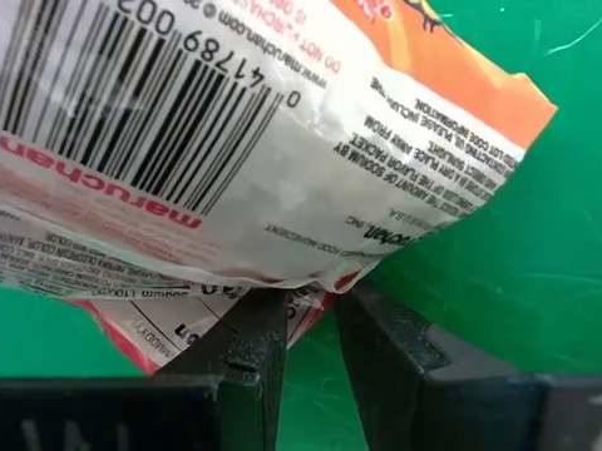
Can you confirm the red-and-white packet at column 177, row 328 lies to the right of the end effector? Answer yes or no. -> No.
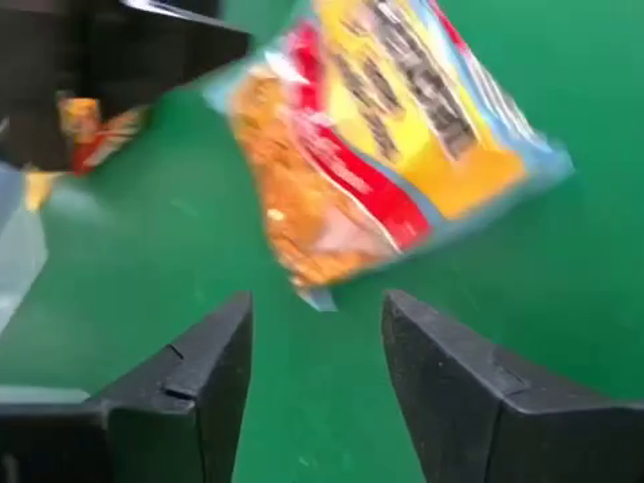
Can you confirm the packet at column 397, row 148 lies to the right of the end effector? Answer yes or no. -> Yes.
